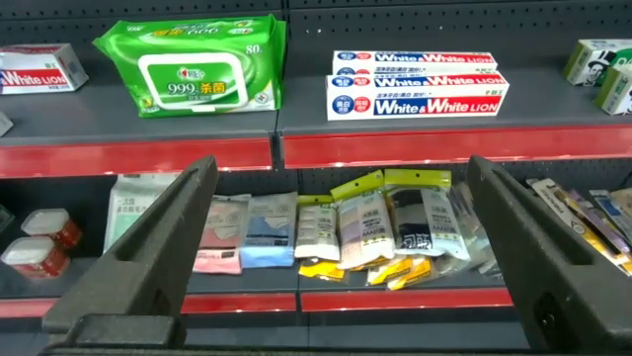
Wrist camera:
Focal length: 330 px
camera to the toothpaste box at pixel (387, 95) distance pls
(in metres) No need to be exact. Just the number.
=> 0.39
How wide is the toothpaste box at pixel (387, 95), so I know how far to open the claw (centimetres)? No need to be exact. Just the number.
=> 5
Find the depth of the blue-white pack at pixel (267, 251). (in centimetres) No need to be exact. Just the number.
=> 75
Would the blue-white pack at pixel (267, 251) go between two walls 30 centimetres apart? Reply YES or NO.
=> YES
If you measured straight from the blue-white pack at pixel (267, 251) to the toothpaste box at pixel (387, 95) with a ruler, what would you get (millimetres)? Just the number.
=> 487
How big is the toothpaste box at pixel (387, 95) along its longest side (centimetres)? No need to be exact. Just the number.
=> 22
